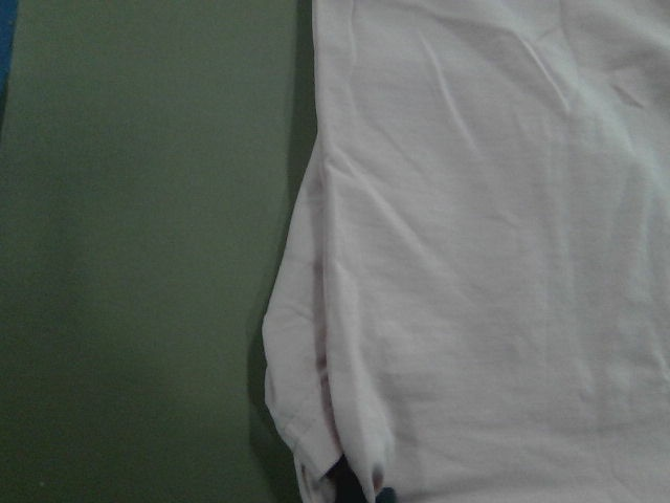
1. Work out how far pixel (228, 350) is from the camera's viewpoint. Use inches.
That's 6.7 in.
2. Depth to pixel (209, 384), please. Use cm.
Looks like 16.8 cm.
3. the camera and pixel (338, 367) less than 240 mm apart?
yes
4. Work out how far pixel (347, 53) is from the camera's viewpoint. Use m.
It's roughly 0.199 m from the lens.
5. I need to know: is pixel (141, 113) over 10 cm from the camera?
yes
